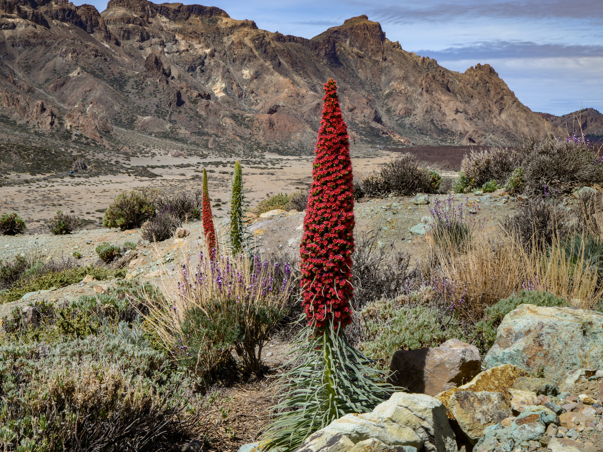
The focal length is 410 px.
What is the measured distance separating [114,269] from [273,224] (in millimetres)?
3611

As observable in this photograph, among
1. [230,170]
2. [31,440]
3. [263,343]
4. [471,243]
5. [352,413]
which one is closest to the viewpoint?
[31,440]

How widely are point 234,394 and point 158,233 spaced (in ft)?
26.1

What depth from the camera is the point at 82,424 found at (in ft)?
7.84

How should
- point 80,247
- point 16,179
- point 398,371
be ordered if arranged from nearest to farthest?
point 398,371, point 80,247, point 16,179

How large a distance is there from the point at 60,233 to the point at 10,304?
7288 millimetres

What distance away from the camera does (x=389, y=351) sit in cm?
343

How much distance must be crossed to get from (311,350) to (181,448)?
1114 mm

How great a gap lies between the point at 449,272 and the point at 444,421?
2281 millimetres

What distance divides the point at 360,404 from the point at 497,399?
0.87 meters

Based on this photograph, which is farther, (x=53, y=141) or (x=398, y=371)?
(x=53, y=141)

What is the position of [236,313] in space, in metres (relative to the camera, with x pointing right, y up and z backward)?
(-0.57, -0.78, -3.67)

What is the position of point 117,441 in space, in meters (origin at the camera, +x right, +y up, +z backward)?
(-1.11, -1.31, -2.51)

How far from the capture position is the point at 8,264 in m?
10.1

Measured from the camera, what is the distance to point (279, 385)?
3573 millimetres

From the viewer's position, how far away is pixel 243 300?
147 inches

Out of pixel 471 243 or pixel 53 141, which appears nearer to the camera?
pixel 471 243

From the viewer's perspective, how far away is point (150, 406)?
9.02ft

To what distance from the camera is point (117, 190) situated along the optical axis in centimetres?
3528

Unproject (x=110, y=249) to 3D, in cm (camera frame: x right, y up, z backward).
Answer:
(-456, -57, -1001)

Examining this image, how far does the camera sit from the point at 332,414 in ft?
8.09

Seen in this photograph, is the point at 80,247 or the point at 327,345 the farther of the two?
the point at 80,247

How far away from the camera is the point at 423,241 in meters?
7.46
